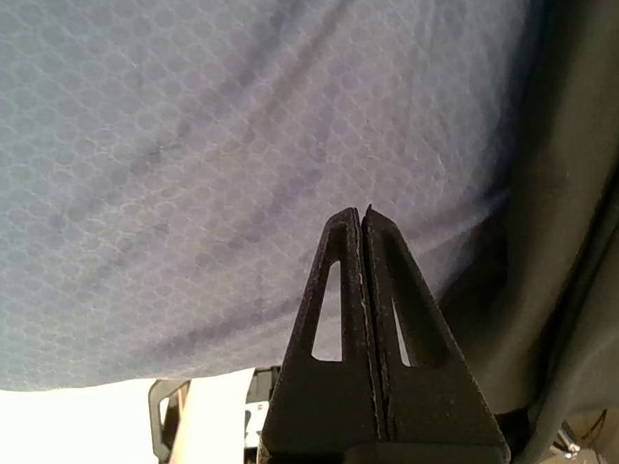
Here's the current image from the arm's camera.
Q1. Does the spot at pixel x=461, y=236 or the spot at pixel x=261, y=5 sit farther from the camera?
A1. the spot at pixel x=461, y=236

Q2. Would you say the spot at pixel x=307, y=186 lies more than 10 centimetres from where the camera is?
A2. yes

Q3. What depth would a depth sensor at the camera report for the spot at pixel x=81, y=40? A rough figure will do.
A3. 15 centimetres

